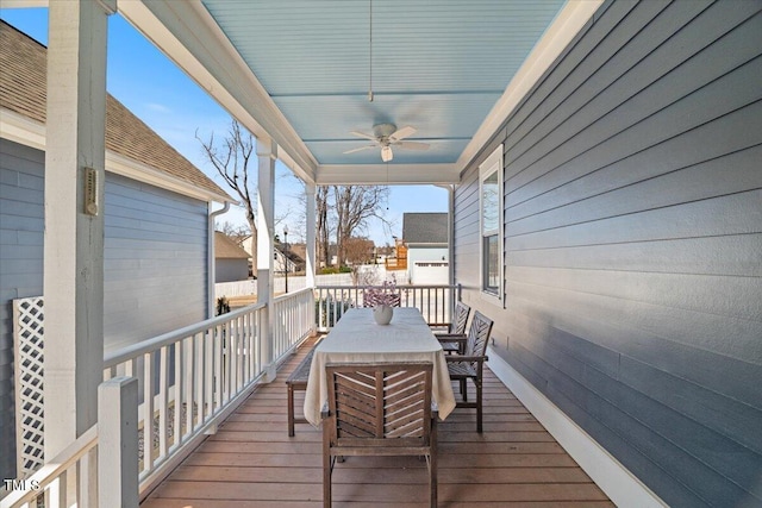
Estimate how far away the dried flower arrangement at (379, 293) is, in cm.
357.6
